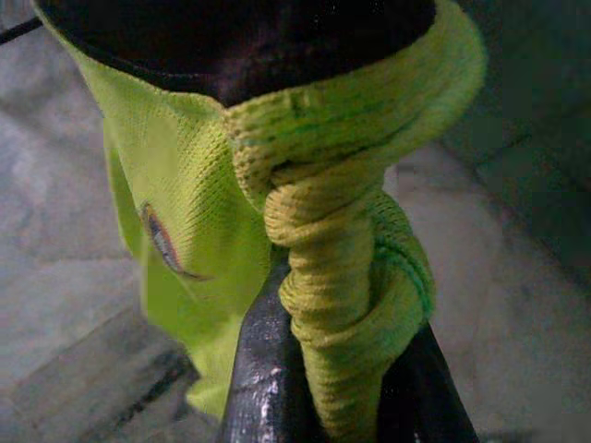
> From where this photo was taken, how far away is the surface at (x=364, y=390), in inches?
Somewhere near 2.2 inches.
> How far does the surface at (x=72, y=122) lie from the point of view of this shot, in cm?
That's 73.4 centimeters.
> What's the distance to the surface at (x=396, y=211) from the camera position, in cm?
Its depth is about 6.8 centimeters.
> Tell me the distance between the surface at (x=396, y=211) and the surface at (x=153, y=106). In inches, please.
Straight line: 2.3 inches.
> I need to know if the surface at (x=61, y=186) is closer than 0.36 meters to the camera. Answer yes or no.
no
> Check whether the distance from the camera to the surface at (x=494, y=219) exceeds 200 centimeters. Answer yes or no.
no
